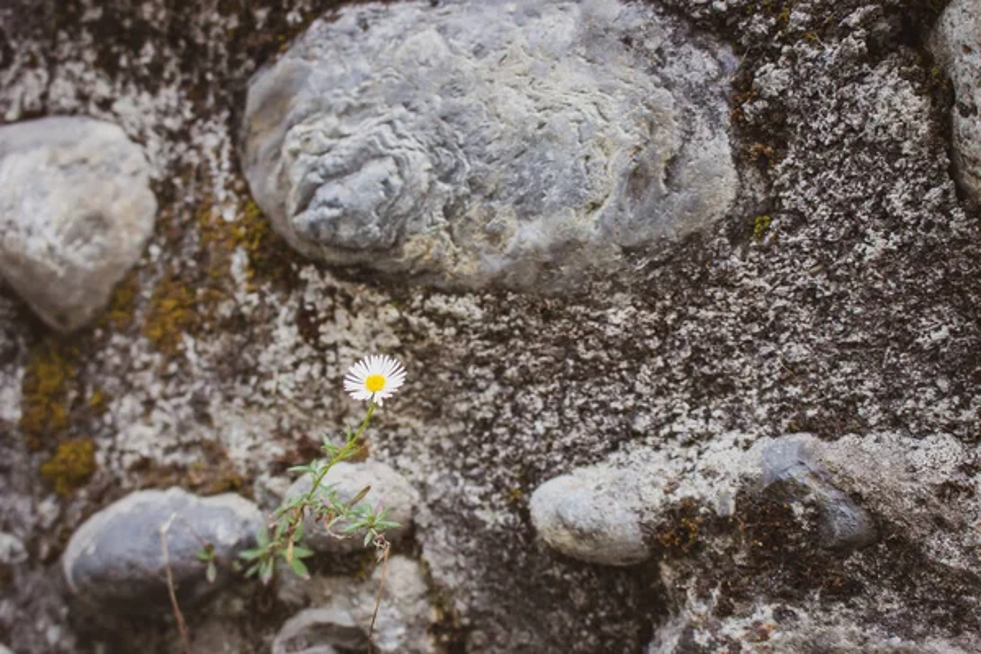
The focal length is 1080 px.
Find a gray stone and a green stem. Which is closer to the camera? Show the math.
Gray stone: at (138, 546), depth ≈ 34.6 cm
Green stem: at (331, 465), depth ≈ 29.8 cm
Compare the depths: 29.8 < 34.6
Answer: green stem
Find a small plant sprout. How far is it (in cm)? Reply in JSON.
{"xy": [326, 497], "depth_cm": 32.5}
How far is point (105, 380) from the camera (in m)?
0.373
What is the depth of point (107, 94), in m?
0.374
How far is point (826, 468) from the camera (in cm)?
29.9
